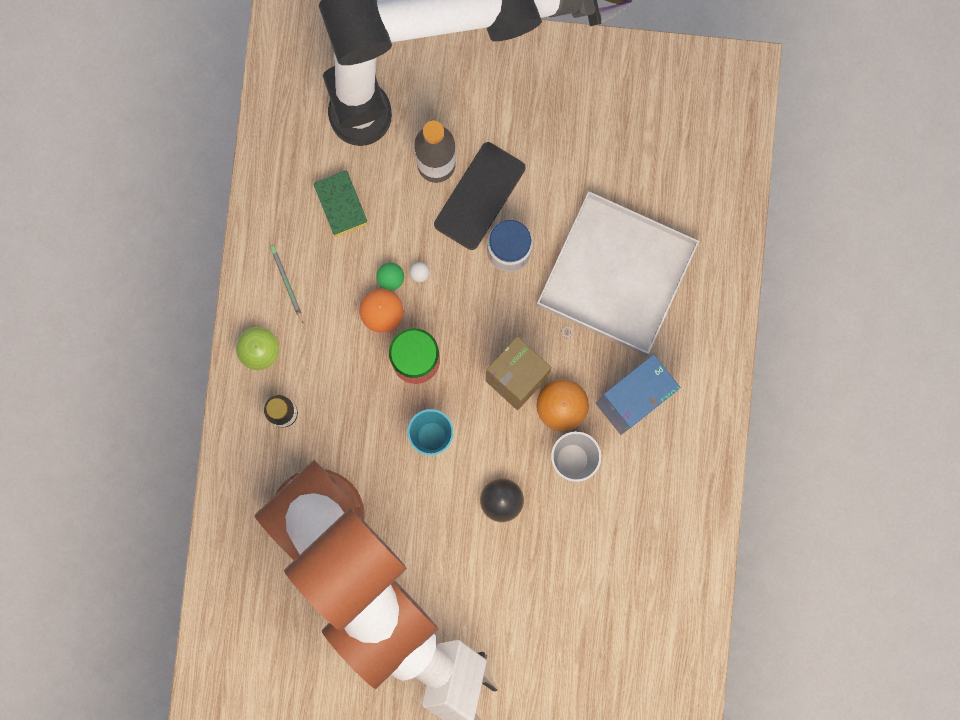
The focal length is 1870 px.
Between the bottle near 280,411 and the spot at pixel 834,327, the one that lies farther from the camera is the spot at pixel 834,327.
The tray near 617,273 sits 288 centimeters from the camera.
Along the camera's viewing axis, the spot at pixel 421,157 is 275 centimeters out.
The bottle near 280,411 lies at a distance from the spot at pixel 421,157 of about 43 centimeters.
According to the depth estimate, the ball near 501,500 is 278 centimeters from the camera.
